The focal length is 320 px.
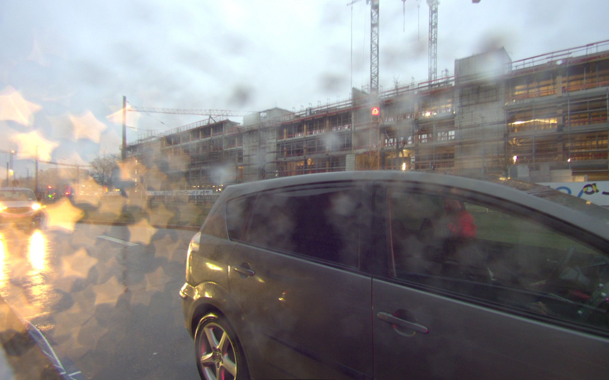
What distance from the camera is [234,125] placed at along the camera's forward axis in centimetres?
7997

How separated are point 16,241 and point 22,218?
1075mm

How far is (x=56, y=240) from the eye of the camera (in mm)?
10102

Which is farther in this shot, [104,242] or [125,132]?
[125,132]

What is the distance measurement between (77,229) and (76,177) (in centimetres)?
2956

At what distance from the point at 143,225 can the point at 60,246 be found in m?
4.69

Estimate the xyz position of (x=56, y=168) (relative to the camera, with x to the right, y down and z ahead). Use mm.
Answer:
(-33666, -2767, 43858)

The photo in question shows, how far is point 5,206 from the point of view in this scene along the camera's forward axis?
47.9ft

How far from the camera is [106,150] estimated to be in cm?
3034

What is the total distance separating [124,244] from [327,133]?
164 feet

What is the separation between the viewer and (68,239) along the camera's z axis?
10.1 metres

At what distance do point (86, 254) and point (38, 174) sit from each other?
60995mm

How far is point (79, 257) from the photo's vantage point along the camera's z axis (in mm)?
7400

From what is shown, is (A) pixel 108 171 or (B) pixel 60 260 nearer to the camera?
(B) pixel 60 260

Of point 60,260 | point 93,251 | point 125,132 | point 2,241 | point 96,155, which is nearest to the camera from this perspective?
point 60,260

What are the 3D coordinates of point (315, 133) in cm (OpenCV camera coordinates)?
(329, -1098, 6476)

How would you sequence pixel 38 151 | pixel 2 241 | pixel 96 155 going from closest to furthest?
pixel 2 241, pixel 96 155, pixel 38 151

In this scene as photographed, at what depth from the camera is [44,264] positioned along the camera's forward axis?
6.77m

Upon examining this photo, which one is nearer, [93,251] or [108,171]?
[93,251]

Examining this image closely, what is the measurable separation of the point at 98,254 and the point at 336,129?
50.9m

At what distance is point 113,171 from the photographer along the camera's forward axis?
1202 inches

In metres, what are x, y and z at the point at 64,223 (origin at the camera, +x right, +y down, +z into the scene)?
(-11.79, 1.69, 15.85)

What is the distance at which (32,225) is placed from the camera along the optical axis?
49.1 feet
